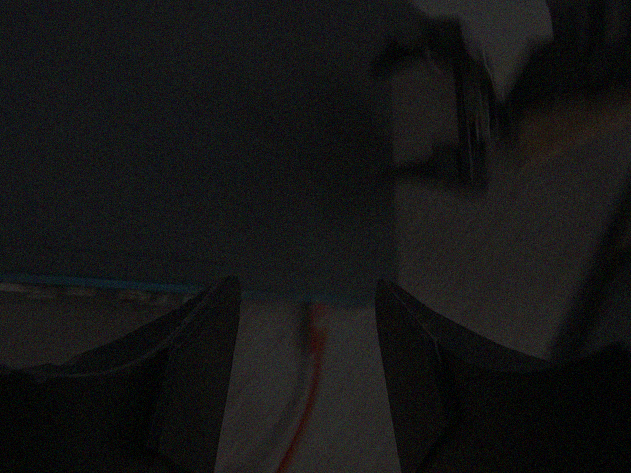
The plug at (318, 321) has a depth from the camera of 12.0 inches.
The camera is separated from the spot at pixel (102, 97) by 10.2 inches.
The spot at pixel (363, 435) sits 12.0 inches from the camera.
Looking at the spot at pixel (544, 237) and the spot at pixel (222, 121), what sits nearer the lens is the spot at pixel (222, 121).
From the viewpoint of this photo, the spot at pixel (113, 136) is 10.1 inches away.
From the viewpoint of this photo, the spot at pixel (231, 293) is 5.2 inches away.
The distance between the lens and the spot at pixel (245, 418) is 11.1 inches.
